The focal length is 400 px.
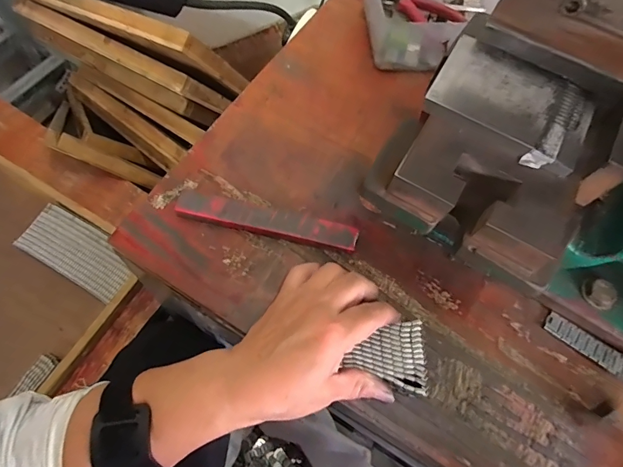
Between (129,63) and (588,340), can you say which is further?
(129,63)

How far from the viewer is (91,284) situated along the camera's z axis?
0.502m

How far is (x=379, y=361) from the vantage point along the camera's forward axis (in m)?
0.285

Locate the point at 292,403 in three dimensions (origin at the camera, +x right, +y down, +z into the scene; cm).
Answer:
(-1.2, 10.4, 24.4)

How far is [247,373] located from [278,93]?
0.913 feet

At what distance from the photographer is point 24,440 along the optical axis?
238mm

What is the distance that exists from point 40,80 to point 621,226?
1.367 metres

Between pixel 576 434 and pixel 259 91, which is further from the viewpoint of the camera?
pixel 259 91

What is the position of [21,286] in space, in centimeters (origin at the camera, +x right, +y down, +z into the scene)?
(-42.6, 7.8, 55.9)

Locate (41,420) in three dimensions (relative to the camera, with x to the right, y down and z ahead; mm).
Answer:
(-177, 122, 250)

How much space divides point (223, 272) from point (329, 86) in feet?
0.737

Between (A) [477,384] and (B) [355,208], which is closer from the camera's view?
(A) [477,384]

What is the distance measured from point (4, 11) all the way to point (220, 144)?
1.239 m

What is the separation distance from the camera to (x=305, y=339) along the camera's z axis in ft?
0.805

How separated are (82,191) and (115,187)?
0.061m

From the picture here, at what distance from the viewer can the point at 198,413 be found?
0.780 ft

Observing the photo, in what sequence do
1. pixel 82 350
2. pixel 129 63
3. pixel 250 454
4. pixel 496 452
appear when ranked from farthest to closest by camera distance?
pixel 250 454
pixel 129 63
pixel 82 350
pixel 496 452

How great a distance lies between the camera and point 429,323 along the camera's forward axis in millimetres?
320

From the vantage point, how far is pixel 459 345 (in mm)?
315

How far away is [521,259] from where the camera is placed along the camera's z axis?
0.842 ft

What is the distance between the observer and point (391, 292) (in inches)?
12.91

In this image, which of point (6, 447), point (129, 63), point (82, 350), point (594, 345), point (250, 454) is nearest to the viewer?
point (6, 447)

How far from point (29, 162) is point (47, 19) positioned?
24.8 centimetres
